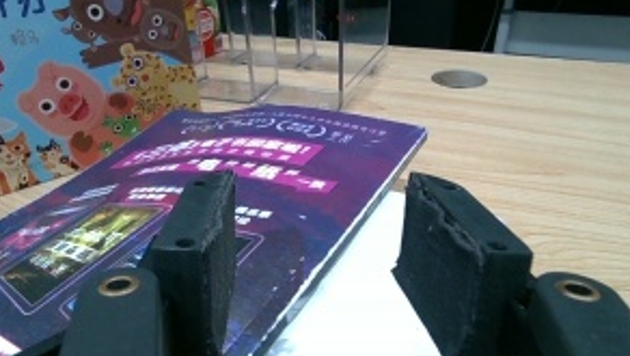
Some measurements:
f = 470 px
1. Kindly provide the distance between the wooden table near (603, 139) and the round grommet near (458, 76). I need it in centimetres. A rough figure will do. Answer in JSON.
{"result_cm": 15}
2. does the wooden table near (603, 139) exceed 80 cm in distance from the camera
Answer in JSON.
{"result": false}
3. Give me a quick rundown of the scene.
A two-jaw black gripper is over a light wood-grain table, with a purple printed book or magazine lying between and behind the jaws. A colorful cartoon animal book cover is at the upper left, and clear acrylic stands or dividers are at the back. There's also a white sheet-like surface under the purple item.
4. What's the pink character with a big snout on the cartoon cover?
A cartoon pig
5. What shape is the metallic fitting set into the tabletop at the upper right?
It's round, like a flat disc.
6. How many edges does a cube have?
A cube has 12 edges.
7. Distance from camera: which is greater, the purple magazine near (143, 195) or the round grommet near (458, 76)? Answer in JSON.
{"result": "round grommet"}
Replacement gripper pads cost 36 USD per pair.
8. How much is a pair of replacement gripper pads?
A pair of replacement gripper pads costs 36 USD.
